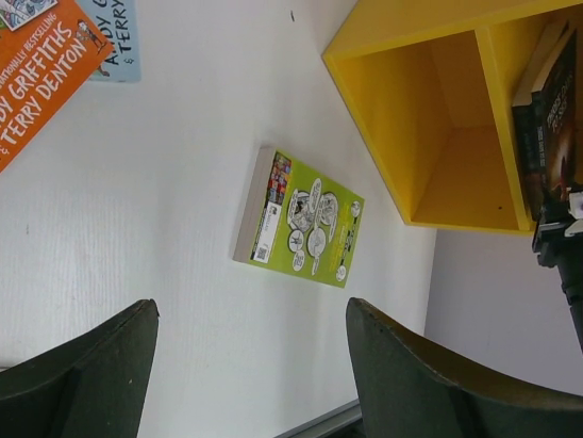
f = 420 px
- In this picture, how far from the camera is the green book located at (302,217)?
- Approximately 49.9 cm.
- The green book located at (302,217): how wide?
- Close to 12.9 cm.
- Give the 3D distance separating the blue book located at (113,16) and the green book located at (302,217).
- Somewhere around 28.4 cm.
